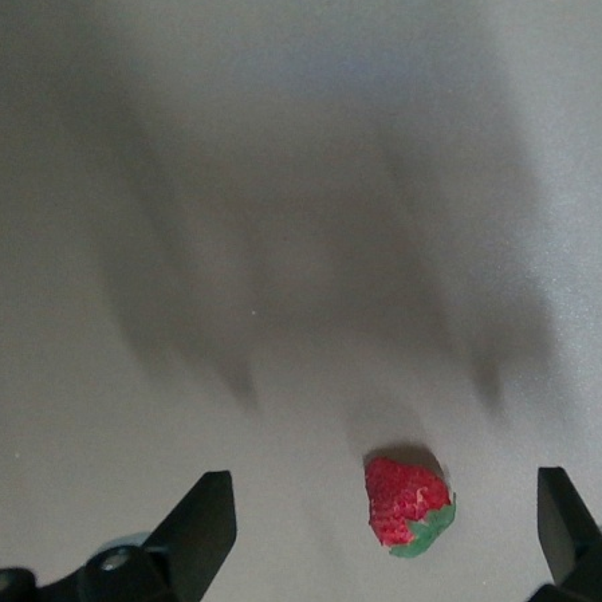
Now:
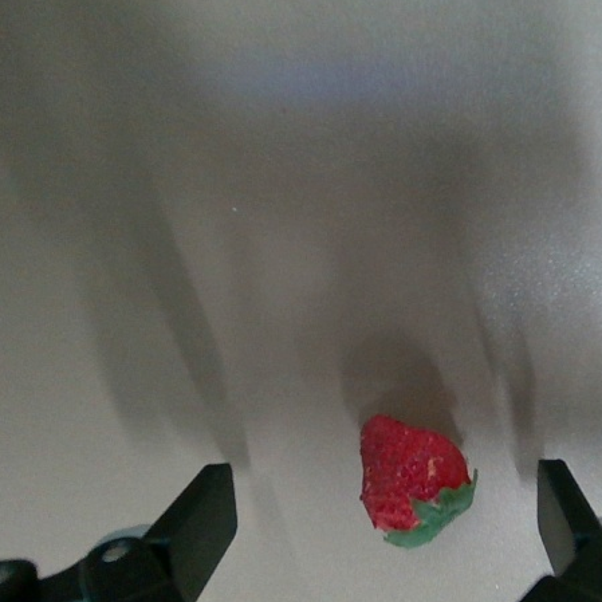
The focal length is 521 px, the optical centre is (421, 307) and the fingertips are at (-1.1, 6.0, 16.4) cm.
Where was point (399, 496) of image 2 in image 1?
[397, 519]
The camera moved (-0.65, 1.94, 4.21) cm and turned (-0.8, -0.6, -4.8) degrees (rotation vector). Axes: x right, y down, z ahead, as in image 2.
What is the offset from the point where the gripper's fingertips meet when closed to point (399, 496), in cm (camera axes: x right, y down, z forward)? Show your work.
In image 1: (397, 519)
Lens distortion: small
With the camera's turn undone = (397, 519) rotated by (0.8, 0.6, 4.8) degrees = (385, 508)
Disparity in x = 385 − 399 = -14 px
Pixels from centre = 385 − 421 = -36 px
Depth = (focal length × move right − pixels from centre × move ahead) / disparity = (521 × (-0.65) − (-36) × 4.21) / (-14) = (-338.65 − (-151.56)) / (-14) = -187.09 / (-14) = 13.4 cm
Right of the camera = (x − centre x) × depth / focal length = (399 − 421) × 13.4 / 521 = -0.6 cm
Down from the camera = (y − centre y) × depth / focal length = (496 − 307) × 13.4 / 521 = 4.9 cm
Offset = (right, down, depth) − fingertips = (-0.6, 4.9, 13.4) − (-1.1, 6.0, 16.4) = (0.5, -1.1, -3.0) cm
Between the fingers? maybe
